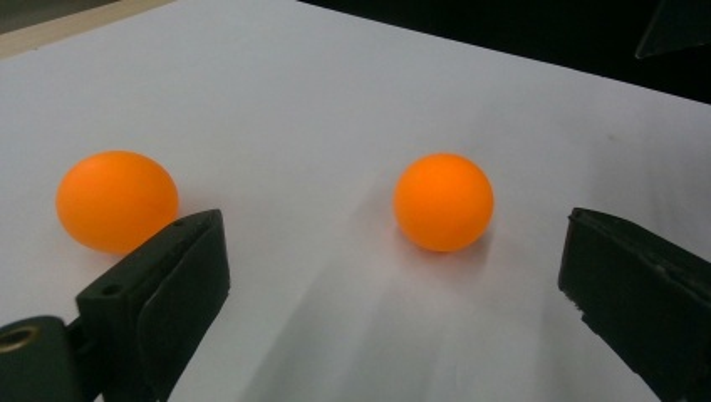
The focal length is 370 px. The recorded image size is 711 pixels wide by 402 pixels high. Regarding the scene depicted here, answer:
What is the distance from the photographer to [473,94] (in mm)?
252

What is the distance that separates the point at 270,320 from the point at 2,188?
0.494ft

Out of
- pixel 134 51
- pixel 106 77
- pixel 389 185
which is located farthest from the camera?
pixel 134 51

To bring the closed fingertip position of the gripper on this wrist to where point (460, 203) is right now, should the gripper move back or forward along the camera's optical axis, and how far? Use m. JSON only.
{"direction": "forward", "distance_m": 0.019}

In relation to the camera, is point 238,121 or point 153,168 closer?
point 153,168

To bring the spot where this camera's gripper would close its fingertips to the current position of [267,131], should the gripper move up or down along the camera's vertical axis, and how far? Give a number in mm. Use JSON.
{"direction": "up", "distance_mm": 48}

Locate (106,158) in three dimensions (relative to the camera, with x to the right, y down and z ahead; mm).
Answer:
(-91, -16, 132)

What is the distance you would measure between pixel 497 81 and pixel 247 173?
0.193 meters

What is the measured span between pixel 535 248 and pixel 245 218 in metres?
0.132

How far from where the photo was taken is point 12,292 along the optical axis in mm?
136

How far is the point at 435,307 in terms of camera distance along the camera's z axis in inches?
5.53

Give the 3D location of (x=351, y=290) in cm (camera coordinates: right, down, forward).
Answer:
(-0.2, 3.5, 14.4)

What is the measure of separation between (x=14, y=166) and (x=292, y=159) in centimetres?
13.9

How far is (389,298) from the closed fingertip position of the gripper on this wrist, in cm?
4.2

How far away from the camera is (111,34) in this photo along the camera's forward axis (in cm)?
28.9

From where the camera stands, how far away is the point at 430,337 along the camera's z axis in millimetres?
132

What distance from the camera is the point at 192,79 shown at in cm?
25.0

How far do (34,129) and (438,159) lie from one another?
0.223 m

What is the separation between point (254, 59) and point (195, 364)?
22.3 centimetres

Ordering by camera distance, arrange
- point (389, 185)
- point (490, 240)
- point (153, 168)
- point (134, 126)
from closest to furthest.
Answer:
point (153, 168), point (490, 240), point (389, 185), point (134, 126)

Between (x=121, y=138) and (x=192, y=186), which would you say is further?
(x=121, y=138)

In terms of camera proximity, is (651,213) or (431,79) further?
(431,79)

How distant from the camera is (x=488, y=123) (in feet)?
0.752

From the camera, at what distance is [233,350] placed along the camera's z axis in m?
0.125

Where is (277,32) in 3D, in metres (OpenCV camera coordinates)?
(-0.066, -0.143, 0.307)

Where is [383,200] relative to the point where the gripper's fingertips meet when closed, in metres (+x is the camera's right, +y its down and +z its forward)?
(0.004, -0.008, 0.065)

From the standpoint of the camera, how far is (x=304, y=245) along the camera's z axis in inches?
6.21
